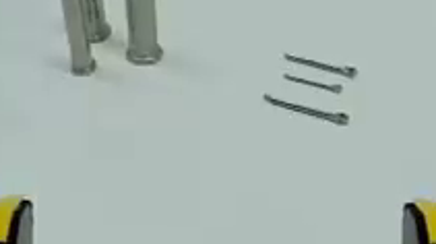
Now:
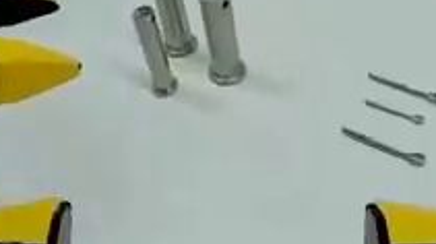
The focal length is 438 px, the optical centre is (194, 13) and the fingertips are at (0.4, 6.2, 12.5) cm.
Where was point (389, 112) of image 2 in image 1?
[307, 83]
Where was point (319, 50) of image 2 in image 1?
[232, 36]
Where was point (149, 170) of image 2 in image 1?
[76, 139]
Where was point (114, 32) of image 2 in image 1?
[27, 22]
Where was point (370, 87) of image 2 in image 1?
[287, 65]
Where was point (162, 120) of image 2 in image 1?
[84, 97]
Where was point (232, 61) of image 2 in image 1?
[150, 43]
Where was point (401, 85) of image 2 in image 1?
[316, 63]
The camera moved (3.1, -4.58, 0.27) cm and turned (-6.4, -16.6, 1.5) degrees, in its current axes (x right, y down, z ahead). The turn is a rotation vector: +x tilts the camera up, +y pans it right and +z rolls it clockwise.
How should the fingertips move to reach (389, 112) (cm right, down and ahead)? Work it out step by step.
Same point in image 1: (307, 83)
Lens distortion: too large to triangulate
Depth by eye ≈ 23.9 cm
Right of the camera ≈ 11.7 cm
Down from the camera ≈ 5.9 cm
From the fingertips = (right, down, depth) - fingertips = (11.7, 5.9, 23.9) - (0.4, 6.2, 12.5) = (11.3, -0.3, 11.4) cm
Is that point where the fingertips would close? no
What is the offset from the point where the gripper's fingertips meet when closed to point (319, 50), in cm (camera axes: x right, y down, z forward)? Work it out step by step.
Same point in image 1: (232, 36)
Lens distortion: small
With the camera's turn undone = (232, 36) rotated by (6.4, 16.6, -1.5) degrees = (367, -16)
Disparity in y = -16 - 50 = -66 px
Pixels from centre = -16 - 13 = -29 px
Depth = (focal length · move down - pixels from centre · move ahead) / disparity = (438 · (-4.58) - (-29) · 0.27) / (-66) = (-2006.04 - (-7.83)) / (-66) = -1998.21 / (-66) = 30.3 cm
Right of the camera ≈ 8.9 cm
Down from the camera ≈ 2.7 cm
From the fingertips = (right, down, depth) - fingertips = (8.9, 2.7, 30.3) - (0.4, 6.2, 12.5) = (8.5, -3.5, 17.8) cm
Is that point where the fingertips would close? no
